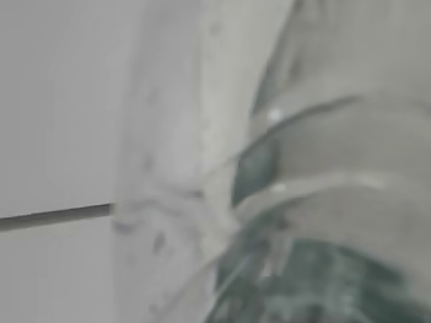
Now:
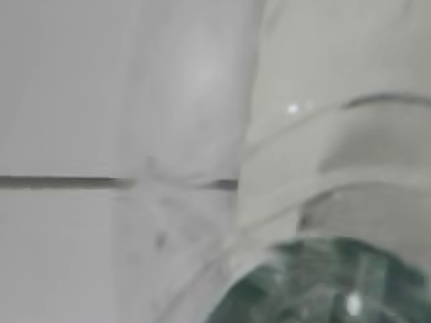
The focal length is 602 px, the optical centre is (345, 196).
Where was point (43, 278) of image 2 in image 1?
[21, 322]
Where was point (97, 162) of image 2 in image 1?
[57, 193]
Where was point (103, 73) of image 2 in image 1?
[47, 100]
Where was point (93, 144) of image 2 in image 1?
[49, 175]
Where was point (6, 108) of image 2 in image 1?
out of view
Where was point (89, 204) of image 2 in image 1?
[55, 238]
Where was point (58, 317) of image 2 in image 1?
out of view
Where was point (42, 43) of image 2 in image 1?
out of view
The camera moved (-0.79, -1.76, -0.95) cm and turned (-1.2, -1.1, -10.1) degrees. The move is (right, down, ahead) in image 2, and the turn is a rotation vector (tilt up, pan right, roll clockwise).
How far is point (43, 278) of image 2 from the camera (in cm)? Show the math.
In image 1: (21, 322)
Lens distortion: small
With the camera's turn undone = (21, 322) rotated by (1.2, 1.1, 10.1) degrees = (21, 251)
Disparity in y = 251 - 278 = -27 px
Pixels from centre = 251 - 196 = 55 px
Depth = (focal length · move down - pixels from centre · move ahead) / disparity = (602 · (-1.76) - 55 · (-0.95)) / (-27) = (-1059.52 - (-52.25)) / (-27) = -1007.27 / (-27) = 37.3 cm
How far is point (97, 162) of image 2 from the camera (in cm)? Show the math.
In image 1: (57, 193)
Lens distortion: small
With the camera's turn undone = (57, 193) rotated by (1.2, 1.1, 10.1) degrees = (77, 131)
Disparity in y = 131 - 162 = -31 px
Pixels from centre = 131 - 196 = -65 px
Depth = (focal length · move down - pixels from centre · move ahead) / disparity = (602 · (-1.76) - (-65) · (-0.95)) / (-31) = (-1059.52 - 61.75) / (-31) = -1121.27 / (-31) = 36.2 cm
